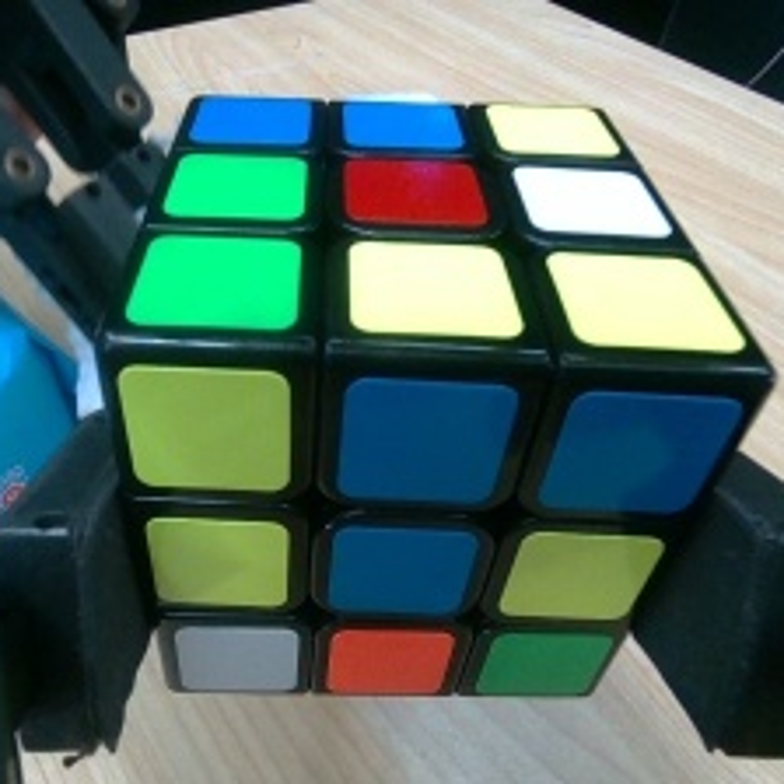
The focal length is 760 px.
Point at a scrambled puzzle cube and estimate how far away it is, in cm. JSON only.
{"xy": [439, 372], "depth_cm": 5.7}
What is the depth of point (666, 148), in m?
0.366
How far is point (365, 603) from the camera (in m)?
0.077
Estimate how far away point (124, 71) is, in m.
0.134
